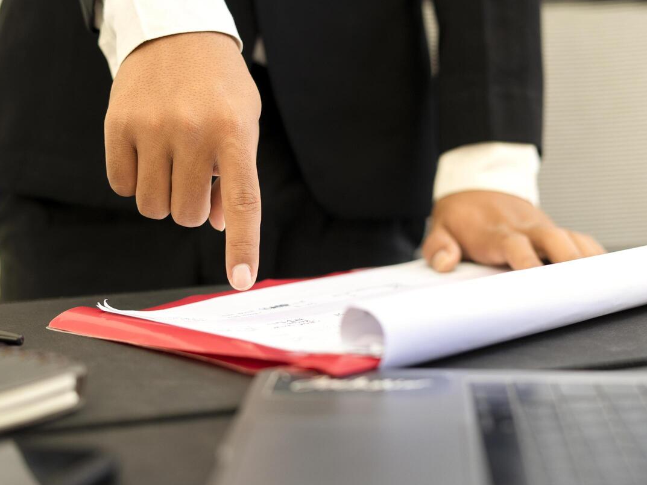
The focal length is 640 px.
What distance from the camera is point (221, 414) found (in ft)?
0.98

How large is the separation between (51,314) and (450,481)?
1.29ft

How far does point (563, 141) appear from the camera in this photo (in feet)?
4.51

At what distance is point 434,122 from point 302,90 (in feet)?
0.81

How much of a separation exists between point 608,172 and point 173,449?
1320 mm

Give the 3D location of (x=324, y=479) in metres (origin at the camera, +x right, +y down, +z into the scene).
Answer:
(0.00, 0.08, 0.21)

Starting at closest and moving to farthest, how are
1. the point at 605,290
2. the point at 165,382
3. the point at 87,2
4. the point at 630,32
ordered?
1. the point at 165,382
2. the point at 605,290
3. the point at 87,2
4. the point at 630,32

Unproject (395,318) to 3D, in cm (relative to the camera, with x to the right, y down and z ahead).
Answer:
(4, 4, 33)

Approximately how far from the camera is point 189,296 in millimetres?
582

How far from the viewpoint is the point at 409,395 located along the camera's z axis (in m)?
0.28

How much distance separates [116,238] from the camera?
0.86 metres

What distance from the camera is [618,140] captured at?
137cm

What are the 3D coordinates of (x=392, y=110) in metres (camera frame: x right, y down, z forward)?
(0.10, -0.18, 0.87)

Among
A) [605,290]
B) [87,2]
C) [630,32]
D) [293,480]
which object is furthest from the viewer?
[630,32]

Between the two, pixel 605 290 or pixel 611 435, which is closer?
pixel 611 435

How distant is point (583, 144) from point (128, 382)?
1.26m

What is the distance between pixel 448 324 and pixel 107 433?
0.59ft

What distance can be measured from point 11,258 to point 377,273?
0.55 m

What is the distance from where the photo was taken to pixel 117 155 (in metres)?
0.46

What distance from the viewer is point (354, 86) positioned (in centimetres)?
84

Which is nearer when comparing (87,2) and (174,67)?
(174,67)

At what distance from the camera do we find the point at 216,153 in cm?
46

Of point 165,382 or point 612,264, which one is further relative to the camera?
point 612,264
